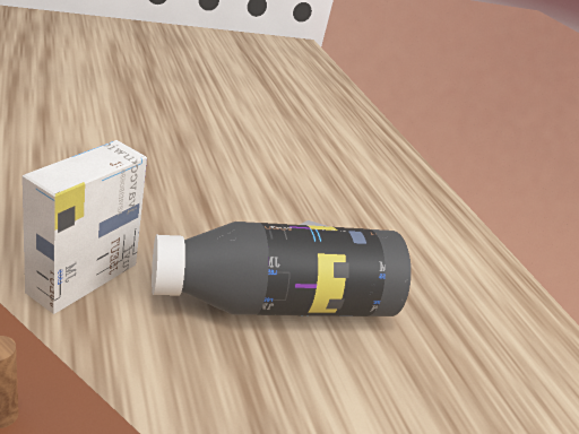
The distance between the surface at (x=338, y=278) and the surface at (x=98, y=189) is 12.4 centimetres.
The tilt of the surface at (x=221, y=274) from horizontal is 62 deg.
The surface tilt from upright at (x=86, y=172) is 90 deg.
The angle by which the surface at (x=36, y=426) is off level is 0 deg.
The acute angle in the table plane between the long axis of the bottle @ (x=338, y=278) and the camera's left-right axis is 12 deg.
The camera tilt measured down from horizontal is 33 deg.
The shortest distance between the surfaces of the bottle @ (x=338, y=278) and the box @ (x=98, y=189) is 1.4 centimetres.
